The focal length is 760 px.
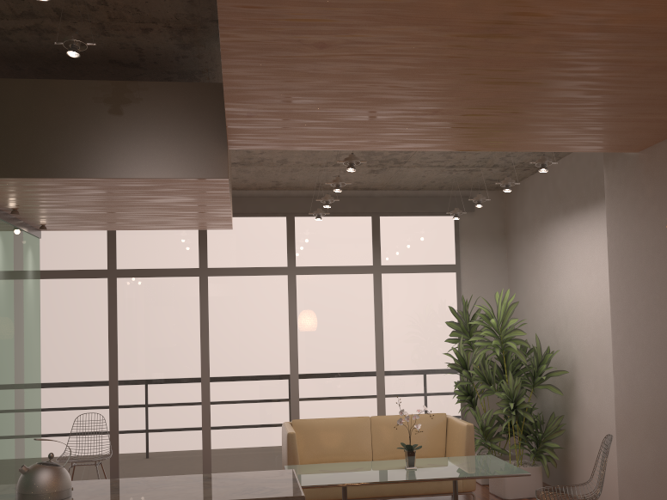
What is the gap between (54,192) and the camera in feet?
15.8

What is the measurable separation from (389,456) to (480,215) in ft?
10.8

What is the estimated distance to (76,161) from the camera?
443 cm

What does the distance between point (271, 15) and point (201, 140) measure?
1.94 m

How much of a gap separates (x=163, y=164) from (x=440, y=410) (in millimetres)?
5559

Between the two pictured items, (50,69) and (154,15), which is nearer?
(154,15)

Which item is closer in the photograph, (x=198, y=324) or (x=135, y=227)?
(x=135, y=227)

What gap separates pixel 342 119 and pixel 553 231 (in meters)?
4.56

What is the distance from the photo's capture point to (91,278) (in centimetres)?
865

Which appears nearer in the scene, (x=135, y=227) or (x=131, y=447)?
(x=135, y=227)

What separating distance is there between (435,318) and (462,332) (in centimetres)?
45

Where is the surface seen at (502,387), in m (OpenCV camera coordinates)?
(1.68, 1.37, 7.45)

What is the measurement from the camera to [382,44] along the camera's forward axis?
296cm

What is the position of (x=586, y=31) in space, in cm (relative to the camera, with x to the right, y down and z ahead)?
(95, -82, 287)

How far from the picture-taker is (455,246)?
9.19 meters

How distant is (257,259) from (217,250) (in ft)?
1.53

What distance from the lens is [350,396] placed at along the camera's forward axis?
8847 millimetres

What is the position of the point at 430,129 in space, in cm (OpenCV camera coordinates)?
(53, -66, 419)

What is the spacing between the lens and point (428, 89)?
352 cm

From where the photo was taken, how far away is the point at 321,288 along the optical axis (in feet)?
29.4

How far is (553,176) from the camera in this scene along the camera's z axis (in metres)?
7.91

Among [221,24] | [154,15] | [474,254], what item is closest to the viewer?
[221,24]

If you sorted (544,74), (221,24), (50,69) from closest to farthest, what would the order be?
(221,24)
(544,74)
(50,69)
